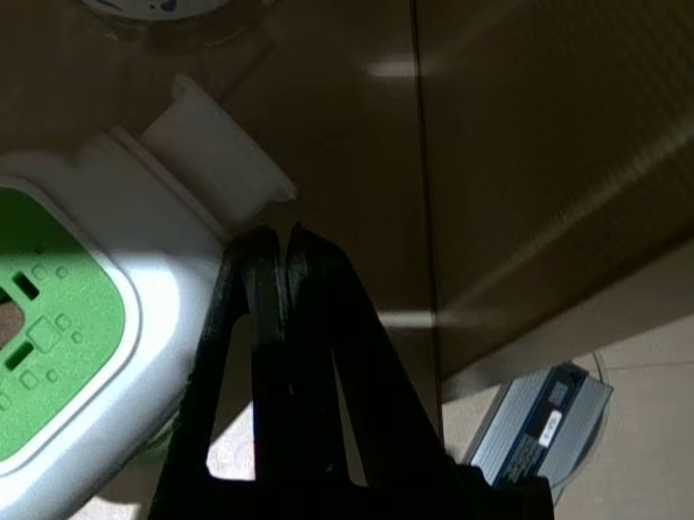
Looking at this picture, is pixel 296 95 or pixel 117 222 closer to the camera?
pixel 117 222

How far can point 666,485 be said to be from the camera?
956 millimetres

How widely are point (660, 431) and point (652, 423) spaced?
0.041ft

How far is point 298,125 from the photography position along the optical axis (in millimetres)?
204

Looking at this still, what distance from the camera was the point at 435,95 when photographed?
0.627 ft

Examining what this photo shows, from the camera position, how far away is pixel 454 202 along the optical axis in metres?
0.176

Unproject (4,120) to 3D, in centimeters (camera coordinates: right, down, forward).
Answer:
(-9.7, -4.0, 20.1)

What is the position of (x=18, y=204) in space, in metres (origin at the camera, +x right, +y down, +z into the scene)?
(-0.054, -0.009, 0.117)

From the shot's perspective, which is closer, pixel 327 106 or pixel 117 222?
pixel 117 222

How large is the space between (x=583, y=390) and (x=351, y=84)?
2.770ft

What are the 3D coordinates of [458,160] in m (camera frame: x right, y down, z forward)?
(0.023, -0.022, 0.171)

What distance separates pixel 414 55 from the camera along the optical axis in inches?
8.24

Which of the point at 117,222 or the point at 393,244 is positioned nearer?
the point at 117,222

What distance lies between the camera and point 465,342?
0.163 metres

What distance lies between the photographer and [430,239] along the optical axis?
0.196 metres

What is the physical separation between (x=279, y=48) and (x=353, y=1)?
0.024 metres

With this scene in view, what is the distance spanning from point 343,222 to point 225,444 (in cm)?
6.4

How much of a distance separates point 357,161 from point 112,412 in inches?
4.33

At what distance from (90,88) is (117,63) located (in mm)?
10

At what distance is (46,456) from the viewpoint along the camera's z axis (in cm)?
11.1

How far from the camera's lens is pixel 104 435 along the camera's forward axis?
0.113 m
